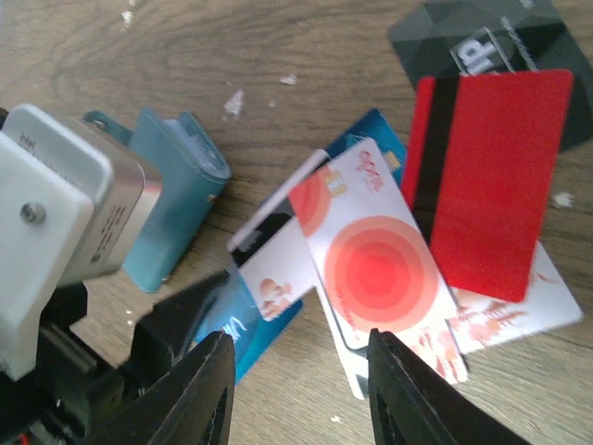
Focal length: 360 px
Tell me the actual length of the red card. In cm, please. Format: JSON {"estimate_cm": 8.4}
